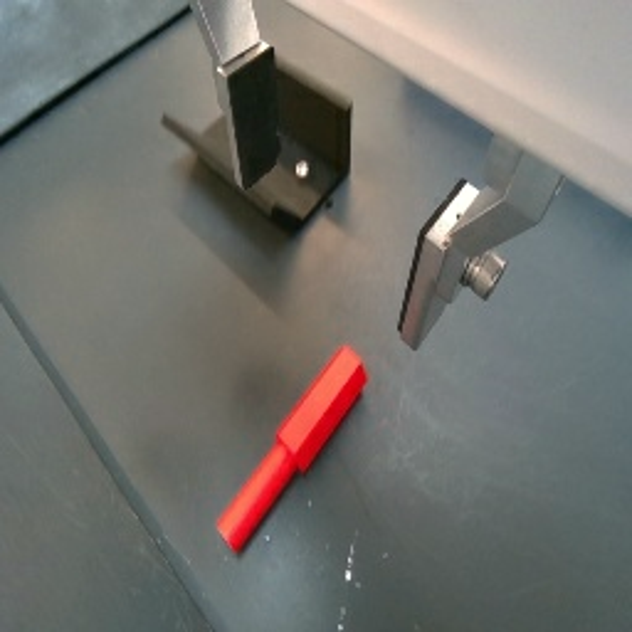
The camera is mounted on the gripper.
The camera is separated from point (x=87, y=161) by 33.4 cm.
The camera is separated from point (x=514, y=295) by 25.4 cm.
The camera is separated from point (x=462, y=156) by 31.2 cm.
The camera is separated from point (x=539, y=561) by 18.9 cm.
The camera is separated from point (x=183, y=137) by 28.4 cm.
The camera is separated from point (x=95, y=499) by 19.7 cm.
